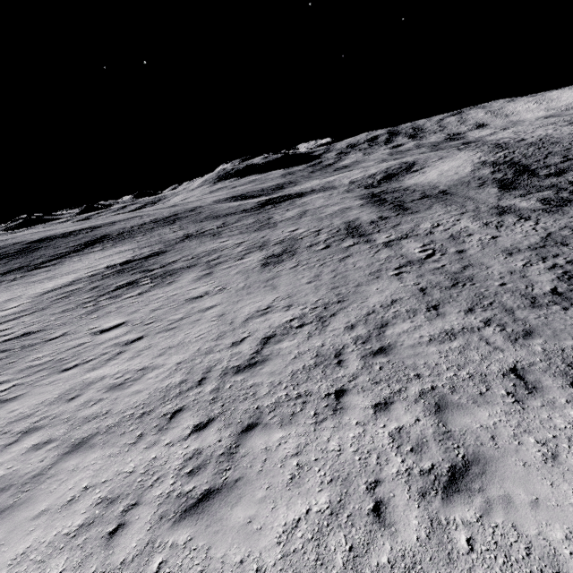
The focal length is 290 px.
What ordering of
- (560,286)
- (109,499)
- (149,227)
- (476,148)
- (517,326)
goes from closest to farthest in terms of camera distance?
(109,499), (517,326), (560,286), (149,227), (476,148)

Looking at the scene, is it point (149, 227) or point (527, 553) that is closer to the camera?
point (527, 553)

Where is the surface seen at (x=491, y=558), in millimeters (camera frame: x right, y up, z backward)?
(2484, -3284, -3463)

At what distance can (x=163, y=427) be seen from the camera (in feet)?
22.4

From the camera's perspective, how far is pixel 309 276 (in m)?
16.8

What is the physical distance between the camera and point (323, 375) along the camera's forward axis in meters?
7.74

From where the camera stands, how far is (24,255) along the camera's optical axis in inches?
1759

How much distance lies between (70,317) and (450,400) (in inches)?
808

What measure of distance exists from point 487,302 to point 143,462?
37.9ft

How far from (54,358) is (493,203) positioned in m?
33.0

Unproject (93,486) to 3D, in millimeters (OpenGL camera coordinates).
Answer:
(-3691, -3828, -5480)

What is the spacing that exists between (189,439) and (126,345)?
757 centimetres

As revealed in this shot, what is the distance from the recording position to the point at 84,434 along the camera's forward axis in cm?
706

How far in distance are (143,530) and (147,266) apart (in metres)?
26.3

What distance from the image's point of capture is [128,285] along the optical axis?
2262 centimetres

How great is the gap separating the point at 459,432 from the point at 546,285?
29.8 ft

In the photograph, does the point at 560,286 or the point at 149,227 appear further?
the point at 149,227

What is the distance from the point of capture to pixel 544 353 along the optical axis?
283 inches

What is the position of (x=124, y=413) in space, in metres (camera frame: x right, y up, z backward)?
(-4.33, -3.38, -7.64)

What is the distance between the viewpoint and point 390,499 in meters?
4.34

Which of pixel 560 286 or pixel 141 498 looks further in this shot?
pixel 560 286

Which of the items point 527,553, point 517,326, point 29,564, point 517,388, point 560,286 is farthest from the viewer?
point 560,286

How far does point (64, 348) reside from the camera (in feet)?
42.9
